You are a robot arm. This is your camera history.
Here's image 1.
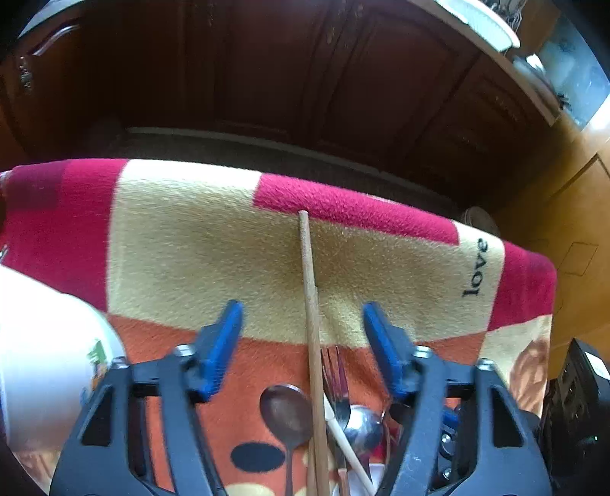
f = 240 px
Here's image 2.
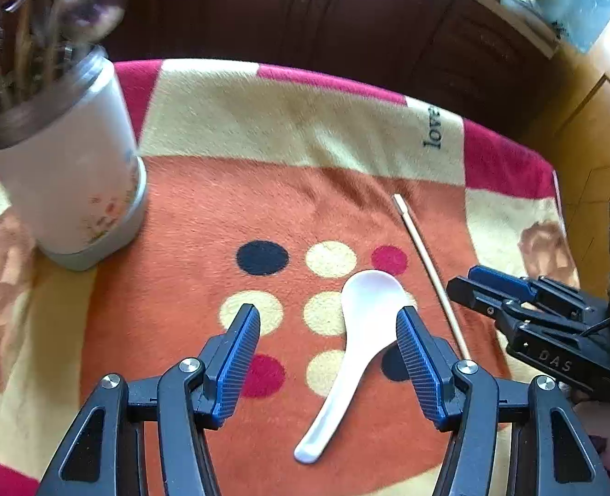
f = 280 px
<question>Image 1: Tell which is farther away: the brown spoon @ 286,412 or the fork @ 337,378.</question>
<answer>fork</answer>
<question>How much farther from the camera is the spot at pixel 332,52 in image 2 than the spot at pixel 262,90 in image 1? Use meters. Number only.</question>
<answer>0.117</answer>
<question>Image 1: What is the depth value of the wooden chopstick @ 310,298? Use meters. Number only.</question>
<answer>0.131</answer>
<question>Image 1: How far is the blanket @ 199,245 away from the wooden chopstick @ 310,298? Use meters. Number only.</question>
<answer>0.074</answer>
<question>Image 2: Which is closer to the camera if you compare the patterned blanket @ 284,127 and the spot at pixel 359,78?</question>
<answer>patterned blanket @ 284,127</answer>
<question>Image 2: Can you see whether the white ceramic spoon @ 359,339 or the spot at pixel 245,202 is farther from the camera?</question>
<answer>spot at pixel 245,202</answer>
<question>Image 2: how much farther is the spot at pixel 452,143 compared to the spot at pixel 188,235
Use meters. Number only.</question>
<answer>0.088</answer>
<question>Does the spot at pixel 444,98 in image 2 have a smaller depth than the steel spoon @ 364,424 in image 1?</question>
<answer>No</answer>
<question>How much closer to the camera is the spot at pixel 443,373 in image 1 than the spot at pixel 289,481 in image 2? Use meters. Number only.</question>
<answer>0.068</answer>
